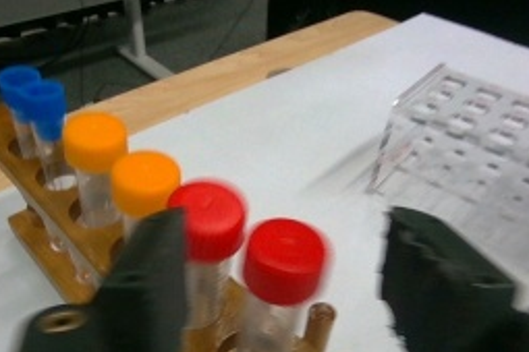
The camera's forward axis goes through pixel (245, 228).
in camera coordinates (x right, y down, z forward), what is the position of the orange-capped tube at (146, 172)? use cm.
(-2.9, -1.7, 13.5)
